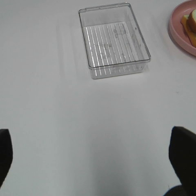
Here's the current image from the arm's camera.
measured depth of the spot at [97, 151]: 0.37 m
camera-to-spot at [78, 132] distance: 0.39 m
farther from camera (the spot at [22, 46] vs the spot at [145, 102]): the spot at [22, 46]
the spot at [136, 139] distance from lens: 0.39 m
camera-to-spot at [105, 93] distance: 0.43 m
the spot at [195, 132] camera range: 0.39 m
